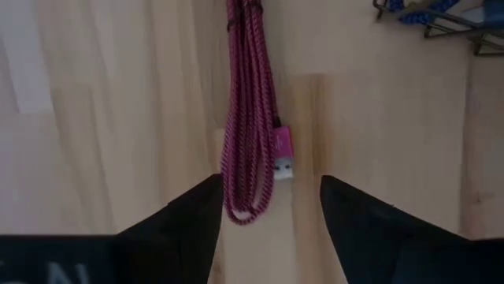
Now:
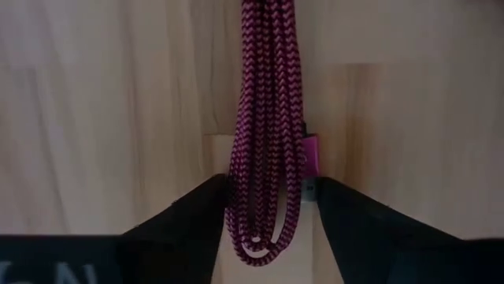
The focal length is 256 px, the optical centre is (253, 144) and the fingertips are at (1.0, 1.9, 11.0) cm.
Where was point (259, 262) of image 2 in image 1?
[244, 222]
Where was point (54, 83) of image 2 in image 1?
[104, 97]
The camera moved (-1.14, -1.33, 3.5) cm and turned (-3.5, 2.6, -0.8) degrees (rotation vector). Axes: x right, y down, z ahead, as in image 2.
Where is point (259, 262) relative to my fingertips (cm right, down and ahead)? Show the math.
Same point in image 1: (244, 222)
Lens distortion: small
Corrected for the turn = (244, 222) rotated by (3.5, -2.6, 0.8) degrees = (232, 205)
Parallax in y = 205 − 262 = -57 px
Pixels from centre = 205 − 144 = 61 px
Depth = (focal length × move down − pixels from centre × move ahead) / parallax = (256 × (-1.33) − 61 × 3.5) / (-57) = (-340.48 − 213.5) / (-57) = -553.98 / (-57) = 9.7 cm
Right of the camera = (x − centre x) × depth / focal length = (259 − 253) × 9.7 / 256 = 0.2 cm
Down from the camera = (y − centre y) × depth / focal length = (262 − 144) × 9.7 / 256 = 4.5 cm
Offset = (right, down, depth) − fingertips = (0.2, 4.5, 9.7) − (1.0, 1.9, 11.0) = (-0.8, 2.6, -1.3) cm
Between the fingers? no
